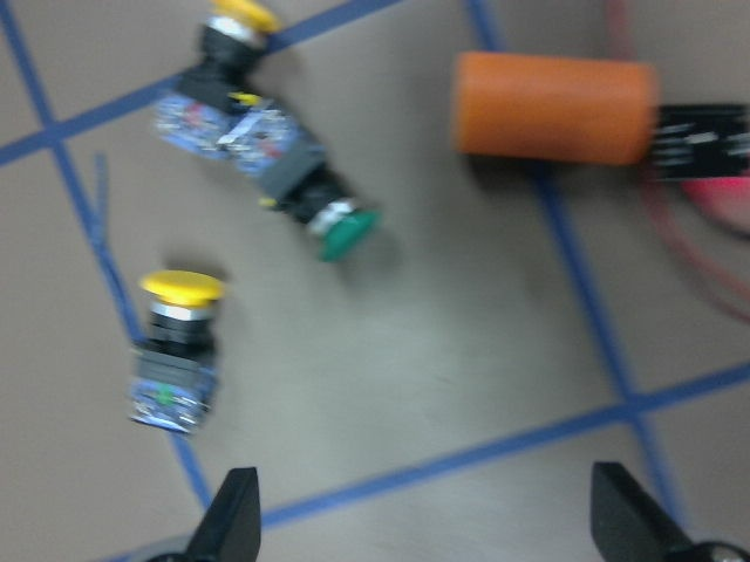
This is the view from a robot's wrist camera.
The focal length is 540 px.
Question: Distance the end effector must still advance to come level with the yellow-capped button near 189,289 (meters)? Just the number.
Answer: 0.121

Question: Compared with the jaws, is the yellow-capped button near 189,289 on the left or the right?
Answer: left

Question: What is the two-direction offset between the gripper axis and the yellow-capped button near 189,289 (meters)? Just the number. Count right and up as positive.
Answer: -0.109, +0.041

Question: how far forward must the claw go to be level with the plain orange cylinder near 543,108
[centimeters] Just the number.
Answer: 9.1

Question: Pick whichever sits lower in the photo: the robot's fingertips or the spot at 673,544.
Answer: the spot at 673,544

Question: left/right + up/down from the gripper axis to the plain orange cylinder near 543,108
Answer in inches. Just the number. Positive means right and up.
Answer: +2.3, +4.9

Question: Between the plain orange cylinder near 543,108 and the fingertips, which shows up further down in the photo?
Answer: the fingertips

